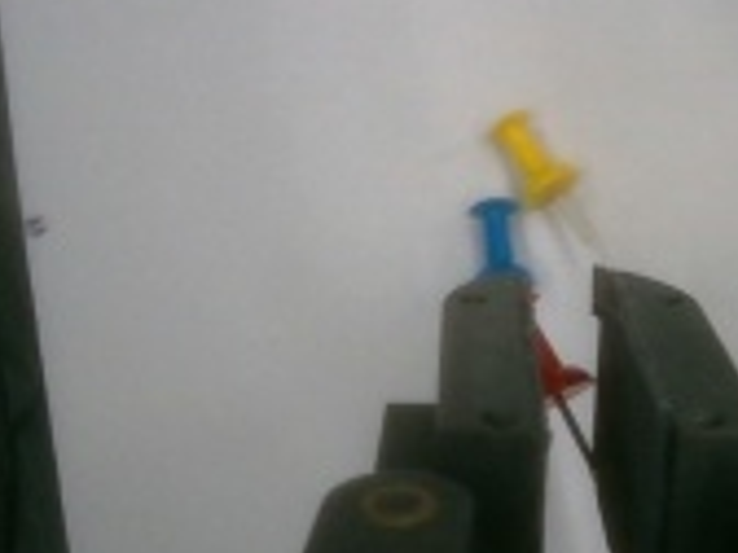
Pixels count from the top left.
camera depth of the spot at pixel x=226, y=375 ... 14.1 cm
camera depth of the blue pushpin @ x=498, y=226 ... 13.6 cm
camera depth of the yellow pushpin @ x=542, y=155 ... 13.6 cm
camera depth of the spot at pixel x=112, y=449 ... 14.1 cm
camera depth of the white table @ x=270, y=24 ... 15.0 cm
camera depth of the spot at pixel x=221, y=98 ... 14.9 cm
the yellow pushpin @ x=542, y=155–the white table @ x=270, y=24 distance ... 4.8 cm
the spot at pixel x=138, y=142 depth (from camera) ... 14.9 cm
